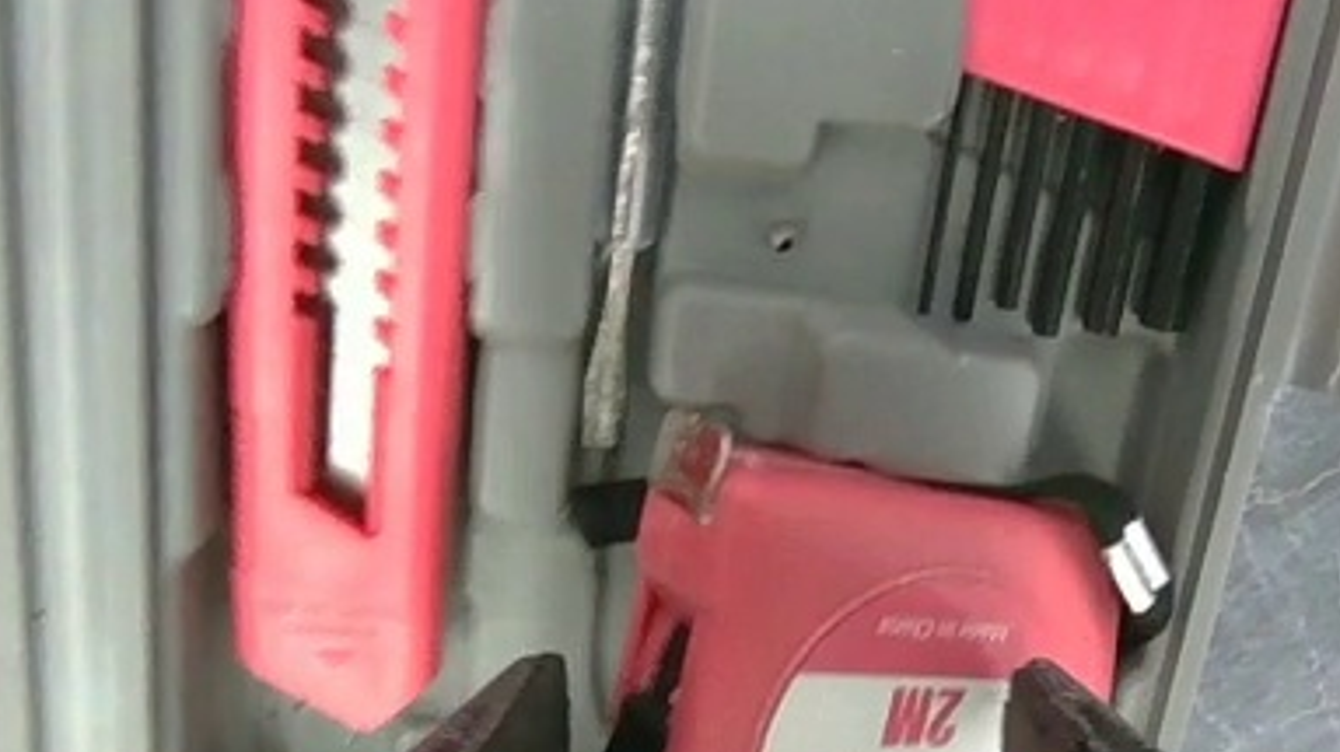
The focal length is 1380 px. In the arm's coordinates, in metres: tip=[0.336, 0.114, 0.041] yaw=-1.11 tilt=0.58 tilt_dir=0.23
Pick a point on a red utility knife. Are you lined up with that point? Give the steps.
Red utility knife: pixel (337, 211)
Going straight down, the gripper lands at: (782, 691)
Offset right in the image ≈ -0.044 m
Offset up in the image ≈ 0.052 m
Image right, in the arm's axes = (cos(yaw), sin(yaw)) = (cos(-1.11), sin(-1.11)) = (0.445, -0.896)
Image up, in the arm's axes = (-sin(yaw), cos(yaw)) = (0.896, 0.445)
Move = offset right × image right + offset up × image up = -0.044 × (0.445, -0.896) + 0.052 × (0.896, 0.445) = (0.027, 0.063) m
Target = tip + move = (0.336, 0.114) + (0.027, 0.063) = (0.363, 0.177) m
Length of the move = √(0.027² + 0.063²) = 0.069 m
Lined up (within 0.02 m)? 0.069 ≥ 0.02, so no
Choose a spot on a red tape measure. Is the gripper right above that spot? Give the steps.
Red tape measure: pixel (879, 736)
Going straight down, the gripper lands at: (782, 691)
Offset right in the image ≈ 0.009 m
Offset up in the image ≈ -0.004 m
Image right, in the arm's axes = (cos(yaw), sin(yaw)) = (cos(-1.11), sin(-1.11)) = (0.445, -0.896)
Image up, in the arm's axes = (-sin(yaw), cos(yaw)) = (0.896, 0.445)
Move = offset right × image right + offset up × image up = 0.009 × (0.445, -0.896) + (-0.004) × (0.896, 0.445) = (0.000, -0.010) m
Target = tip + move = (0.336, 0.114) + (0.000, -0.010) = (0.336, 0.104) m
Length of the move = √(0.000² + (-0.010)²) = 0.010 m
Lined up (within 0.02 m)? 0.010 < 0.02, so yes
